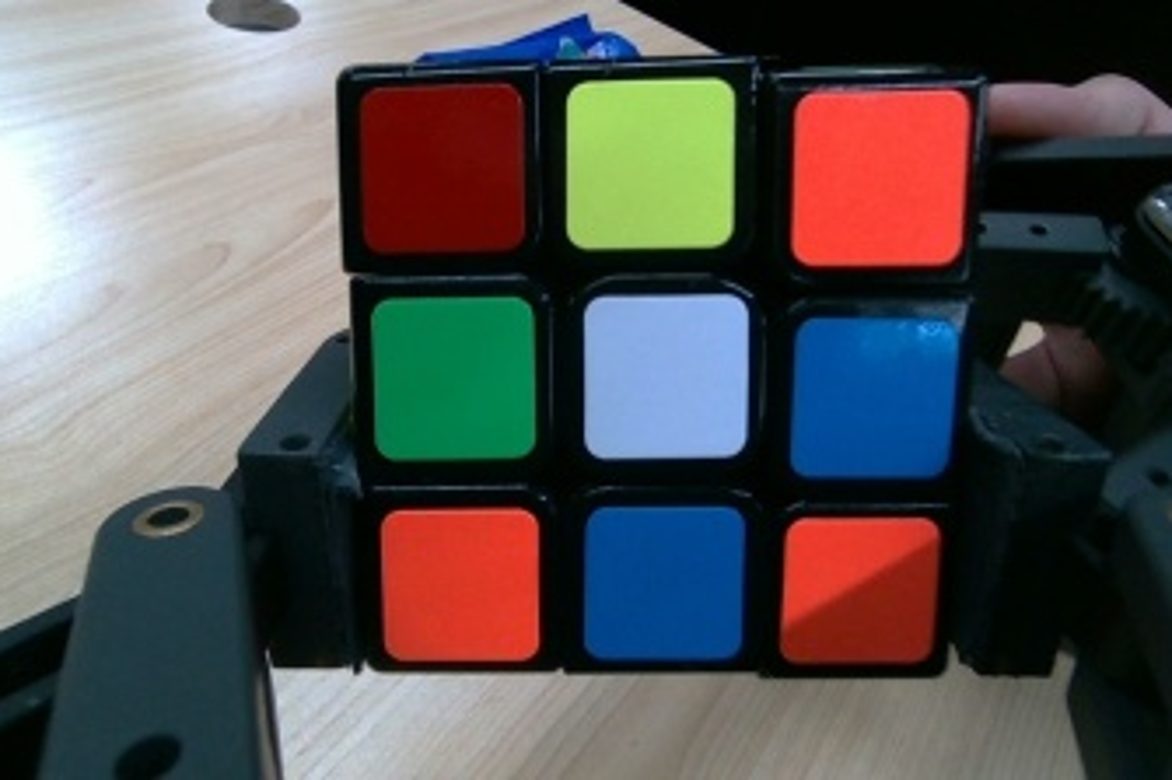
Check whether the multicoloured plastic puzzle cube @ (x=659, y=236) measures more than 50mm from side to side.
1) Yes 2) No
1
How far back from the lens is the multicoloured plastic puzzle cube @ (x=659, y=236)?
1) 115mm 2) 72mm 3) 183mm
2
